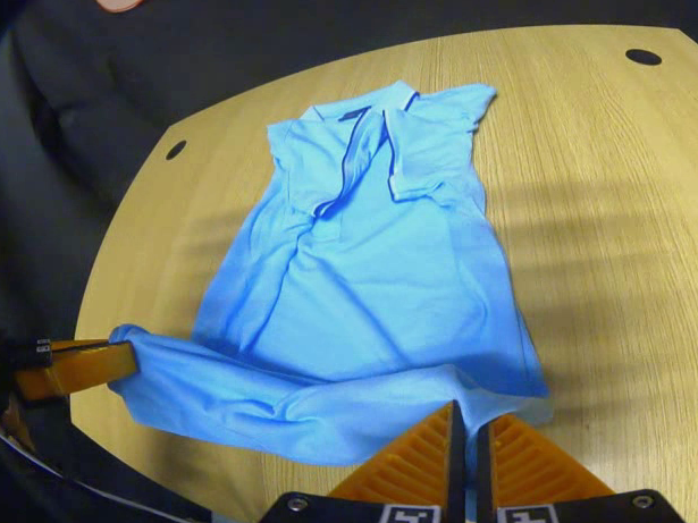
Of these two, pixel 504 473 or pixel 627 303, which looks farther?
pixel 627 303

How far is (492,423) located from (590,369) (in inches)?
4.70

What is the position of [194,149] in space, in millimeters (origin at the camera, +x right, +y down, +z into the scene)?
(-303, -224, 609)

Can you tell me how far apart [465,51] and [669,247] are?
43.4 centimetres

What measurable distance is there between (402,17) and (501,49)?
0.18 m

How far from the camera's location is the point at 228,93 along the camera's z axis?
2.196ft

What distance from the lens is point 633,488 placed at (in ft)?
0.43

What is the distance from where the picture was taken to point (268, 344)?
0.989 feet

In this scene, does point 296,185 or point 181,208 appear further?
point 181,208

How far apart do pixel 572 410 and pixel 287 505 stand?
0.19 metres

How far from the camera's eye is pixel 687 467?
0.379 feet

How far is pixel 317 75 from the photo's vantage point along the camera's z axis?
56.7cm

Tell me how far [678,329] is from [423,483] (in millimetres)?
209

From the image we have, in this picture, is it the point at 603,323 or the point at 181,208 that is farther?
the point at 181,208

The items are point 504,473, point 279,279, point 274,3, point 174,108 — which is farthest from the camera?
point 174,108

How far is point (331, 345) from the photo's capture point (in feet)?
0.90

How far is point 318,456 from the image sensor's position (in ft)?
0.62

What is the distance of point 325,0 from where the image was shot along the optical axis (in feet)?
1.44

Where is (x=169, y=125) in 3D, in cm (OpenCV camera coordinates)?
(-47.3, -35.8, 76.6)

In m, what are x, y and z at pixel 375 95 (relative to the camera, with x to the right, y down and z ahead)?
(0.021, -0.250, 0.443)

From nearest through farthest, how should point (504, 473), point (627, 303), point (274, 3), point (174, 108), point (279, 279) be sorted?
1. point (504, 473)
2. point (627, 303)
3. point (279, 279)
4. point (274, 3)
5. point (174, 108)

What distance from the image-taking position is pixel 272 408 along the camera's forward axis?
216mm

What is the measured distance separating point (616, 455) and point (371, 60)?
2.149 feet
